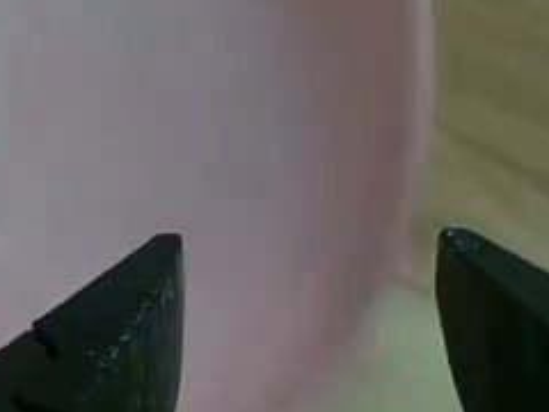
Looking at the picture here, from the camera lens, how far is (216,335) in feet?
0.51

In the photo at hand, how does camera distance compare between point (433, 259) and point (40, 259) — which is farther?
point (40, 259)

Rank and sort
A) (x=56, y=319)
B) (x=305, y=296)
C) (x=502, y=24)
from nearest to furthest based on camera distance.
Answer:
1. (x=56, y=319)
2. (x=502, y=24)
3. (x=305, y=296)

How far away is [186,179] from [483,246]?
0.216ft

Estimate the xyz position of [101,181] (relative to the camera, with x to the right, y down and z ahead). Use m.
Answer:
(-0.036, -0.005, 0.153)

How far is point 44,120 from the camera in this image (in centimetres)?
15.2

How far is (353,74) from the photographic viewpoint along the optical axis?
13.0 centimetres

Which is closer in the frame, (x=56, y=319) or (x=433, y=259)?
(x=56, y=319)

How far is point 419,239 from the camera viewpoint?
140mm

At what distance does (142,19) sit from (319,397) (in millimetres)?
82

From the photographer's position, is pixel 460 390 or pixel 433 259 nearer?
pixel 460 390

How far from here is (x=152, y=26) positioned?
139 millimetres

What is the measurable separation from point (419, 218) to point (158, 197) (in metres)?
0.05

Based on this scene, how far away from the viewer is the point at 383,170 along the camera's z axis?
13.3 cm

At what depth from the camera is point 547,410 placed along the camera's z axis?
78 mm

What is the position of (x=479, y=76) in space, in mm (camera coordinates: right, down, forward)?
(35, -22, 127)

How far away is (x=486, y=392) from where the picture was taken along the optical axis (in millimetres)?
92

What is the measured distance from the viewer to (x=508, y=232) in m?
0.13

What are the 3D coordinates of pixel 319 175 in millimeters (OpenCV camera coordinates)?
(8, -6, 138)

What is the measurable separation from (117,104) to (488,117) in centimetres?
7.0

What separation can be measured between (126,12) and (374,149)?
54mm

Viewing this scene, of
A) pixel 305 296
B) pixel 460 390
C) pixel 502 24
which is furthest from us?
pixel 305 296

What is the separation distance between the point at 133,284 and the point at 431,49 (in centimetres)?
6.9
